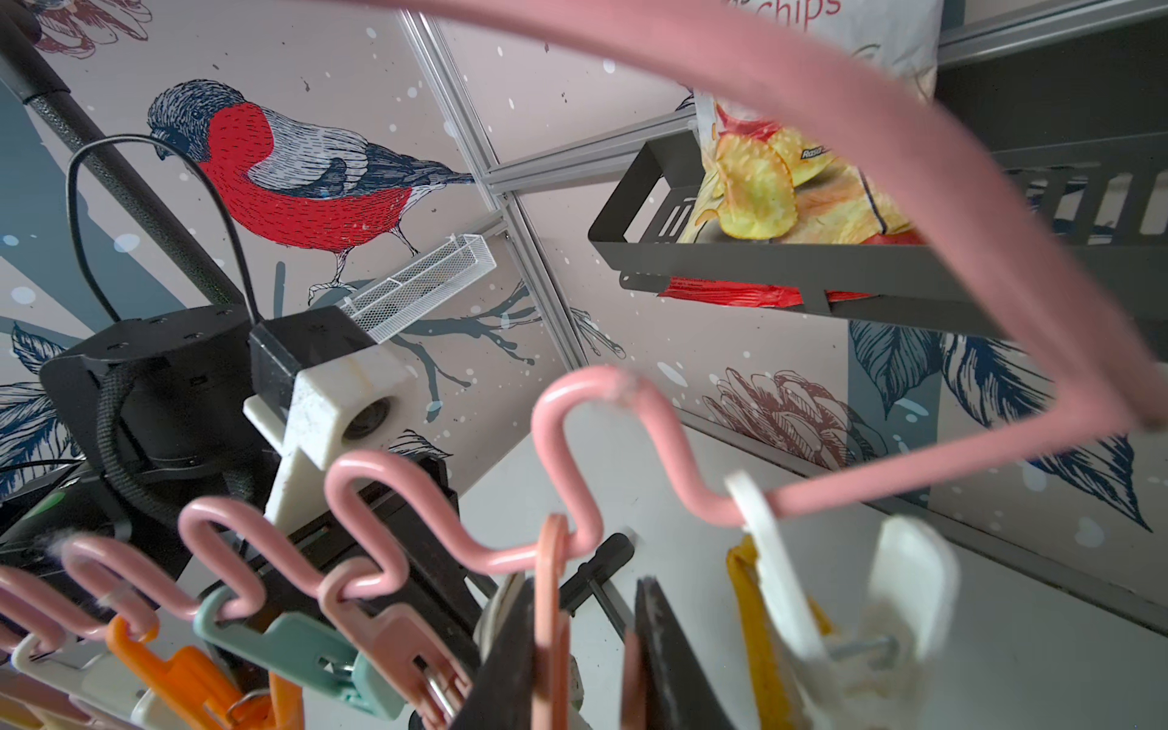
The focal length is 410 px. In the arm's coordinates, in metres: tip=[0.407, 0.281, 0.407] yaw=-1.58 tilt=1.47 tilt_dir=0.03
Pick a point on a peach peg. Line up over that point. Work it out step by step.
Peach peg: pixel (552, 587)
Spot straight below the gripper: (588, 594)
Gap right in the image ≈ -0.003 m
Gap up in the image ≈ -0.005 m
Image right, in the arm's axes = (cos(yaw), sin(yaw)) = (cos(-1.58), sin(-1.58)) = (-0.009, -1.000)
Image up, in the arm's axes = (-sin(yaw), cos(yaw)) = (1.000, -0.009)
Move = gap right × image right + gap up × image up = -0.003 × (-0.009, -1.000) + (-0.005) × (1.000, -0.009) = (-0.005, 0.003) m
New position = tip + move = (0.407, 0.281) + (-0.005, 0.003) = (0.402, 0.284) m
Length of the move = √((-0.005)² + 0.003²) = 0.006 m
Lined up to begin with (within 0.02 m)? 0.006 < 0.02, so yes
